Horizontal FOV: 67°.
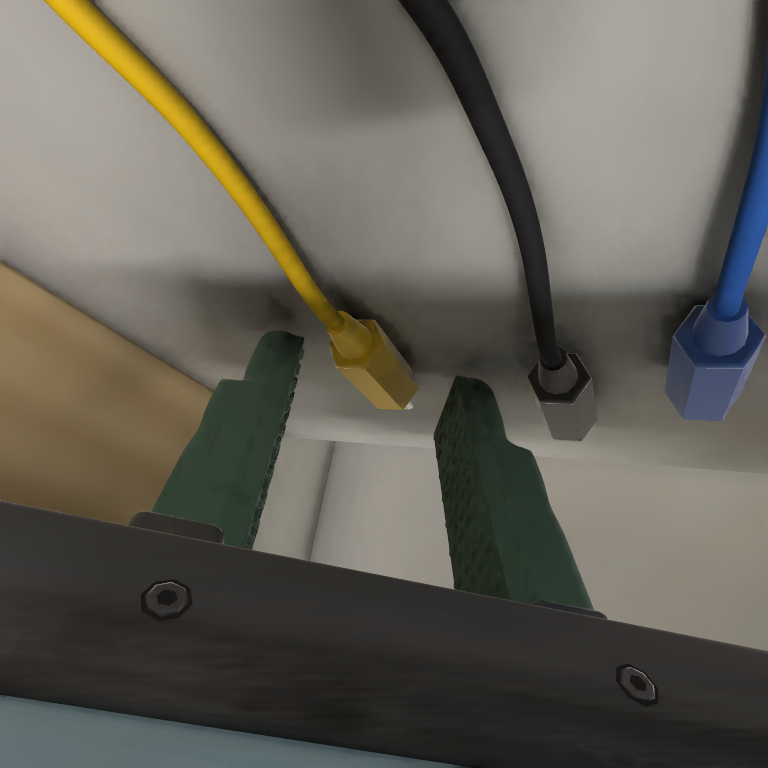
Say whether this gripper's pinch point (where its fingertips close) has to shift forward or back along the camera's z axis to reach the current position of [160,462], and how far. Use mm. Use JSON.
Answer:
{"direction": "forward", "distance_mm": 43}

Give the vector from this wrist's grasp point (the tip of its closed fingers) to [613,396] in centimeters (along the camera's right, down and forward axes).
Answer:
(6.6, 0.2, 0.4)

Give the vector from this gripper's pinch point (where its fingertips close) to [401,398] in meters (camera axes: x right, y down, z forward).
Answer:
(0.008, 0.003, 0.003)

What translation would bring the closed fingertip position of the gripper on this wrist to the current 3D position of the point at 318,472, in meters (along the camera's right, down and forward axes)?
(-0.034, 0.049, 0.169)

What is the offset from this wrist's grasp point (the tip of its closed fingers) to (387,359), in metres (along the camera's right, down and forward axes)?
(0.004, -0.007, -0.012)

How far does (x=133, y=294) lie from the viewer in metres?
0.151

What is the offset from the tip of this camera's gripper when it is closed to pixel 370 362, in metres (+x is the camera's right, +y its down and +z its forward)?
(0.000, -0.006, -0.017)

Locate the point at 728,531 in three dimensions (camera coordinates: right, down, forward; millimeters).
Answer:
(147, 63, 246)

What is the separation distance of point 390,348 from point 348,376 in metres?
0.012

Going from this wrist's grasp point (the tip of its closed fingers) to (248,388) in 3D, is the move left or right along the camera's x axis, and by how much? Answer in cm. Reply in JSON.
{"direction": "left", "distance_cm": 2.4}

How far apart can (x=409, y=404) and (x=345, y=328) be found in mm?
49

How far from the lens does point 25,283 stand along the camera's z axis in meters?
0.151

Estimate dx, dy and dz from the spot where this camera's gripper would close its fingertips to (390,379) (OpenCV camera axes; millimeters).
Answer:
(5, -2, -7)

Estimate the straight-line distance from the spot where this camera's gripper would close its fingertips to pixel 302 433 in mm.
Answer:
114

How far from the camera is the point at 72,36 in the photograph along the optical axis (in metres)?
0.077

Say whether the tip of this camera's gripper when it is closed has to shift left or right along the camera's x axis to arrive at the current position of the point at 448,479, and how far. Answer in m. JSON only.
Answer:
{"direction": "right", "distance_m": 0.018}

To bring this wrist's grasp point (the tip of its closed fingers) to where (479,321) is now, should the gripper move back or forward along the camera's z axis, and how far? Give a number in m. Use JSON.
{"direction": "back", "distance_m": 0.022}

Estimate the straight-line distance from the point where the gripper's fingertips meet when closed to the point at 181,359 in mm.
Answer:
77

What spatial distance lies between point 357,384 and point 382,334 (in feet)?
0.050

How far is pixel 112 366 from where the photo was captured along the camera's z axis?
0.579 feet
